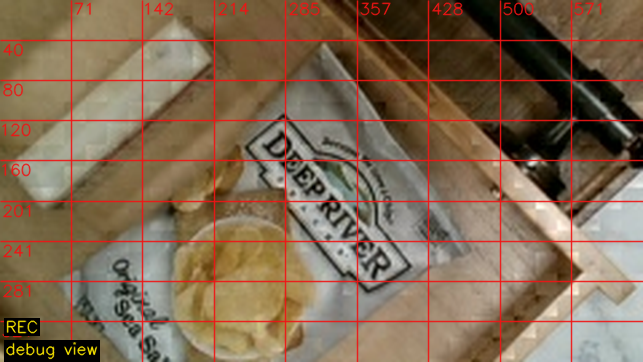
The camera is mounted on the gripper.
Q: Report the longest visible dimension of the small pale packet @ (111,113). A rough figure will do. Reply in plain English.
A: I make the small pale packet @ (111,113) about 5 inches.
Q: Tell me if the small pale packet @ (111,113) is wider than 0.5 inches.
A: Yes
